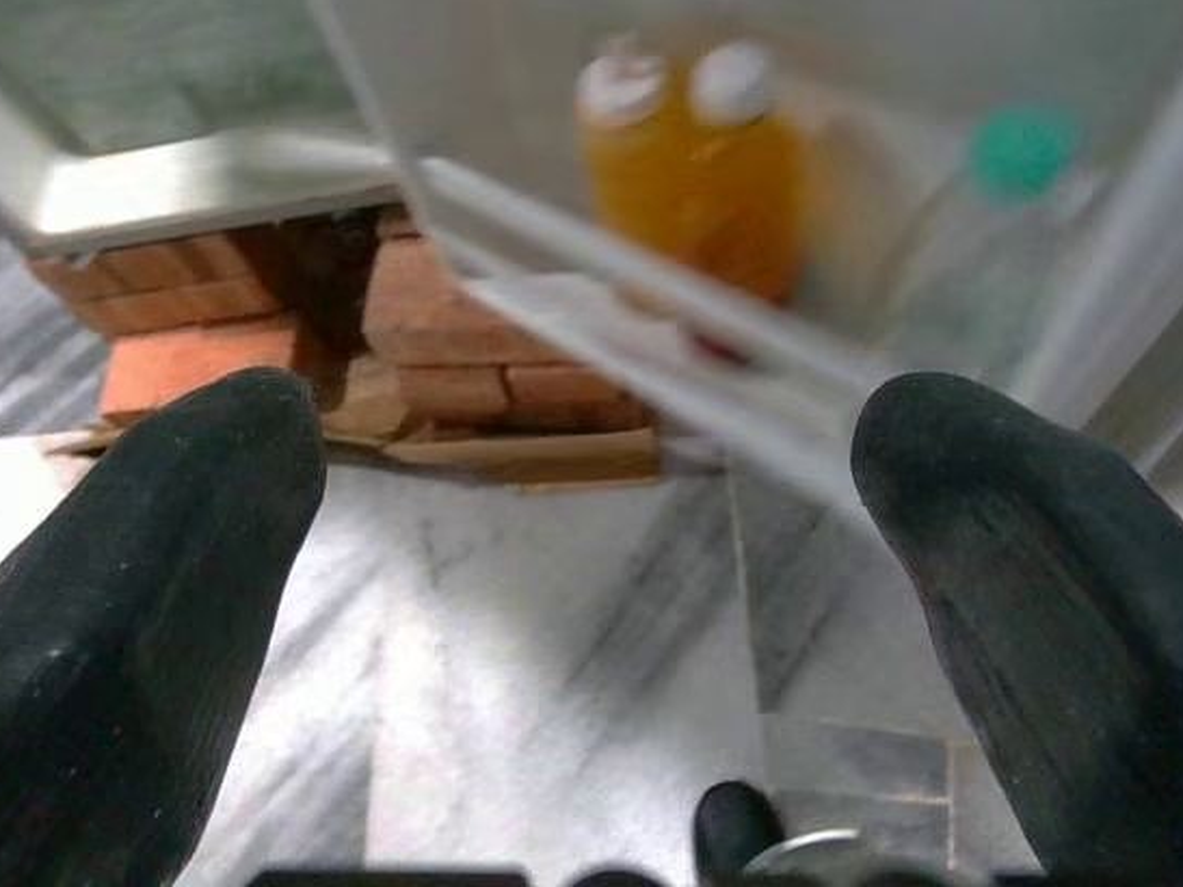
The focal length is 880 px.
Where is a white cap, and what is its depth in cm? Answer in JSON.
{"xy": [734, 85], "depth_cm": 38.9}
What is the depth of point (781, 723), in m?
0.703
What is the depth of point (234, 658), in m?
0.080
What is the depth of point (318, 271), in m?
0.962
